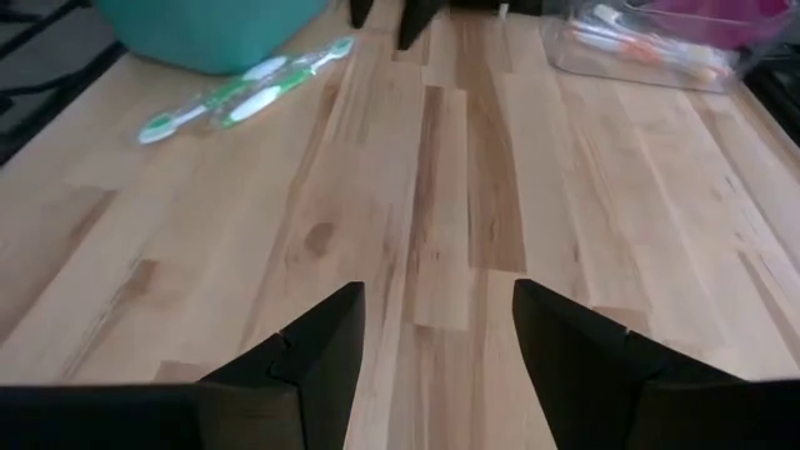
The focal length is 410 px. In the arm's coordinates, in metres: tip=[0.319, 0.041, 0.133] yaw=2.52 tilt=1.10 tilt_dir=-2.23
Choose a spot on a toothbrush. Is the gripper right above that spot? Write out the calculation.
Toothbrush: pixel (165, 124)
Spot straight below the gripper: (409, 440)
Error right in the image: about -0.212 m
Error up in the image: about 0.234 m
Image right, in the arm's axes = (cos(yaw), sin(yaw)) = (cos(2.52), sin(2.52)) = (-0.813, 0.582)
Image up, in the arm's axes = (-sin(yaw), cos(yaw)) = (-0.582, -0.813)
Move = error right * image right + error up * image up = -0.212 * (-0.813, 0.582) + 0.234 * (-0.582, -0.813) = (0.036, -0.314) m
Target = tip + move = (0.319, 0.041) + (0.036, -0.314) = (0.355, -0.273) m
Length of the move = sqrt(0.036^2 + (-0.314)^2) = 0.316 m
Lined up (within 0.02 m)? 0.316 >= 0.02, so no
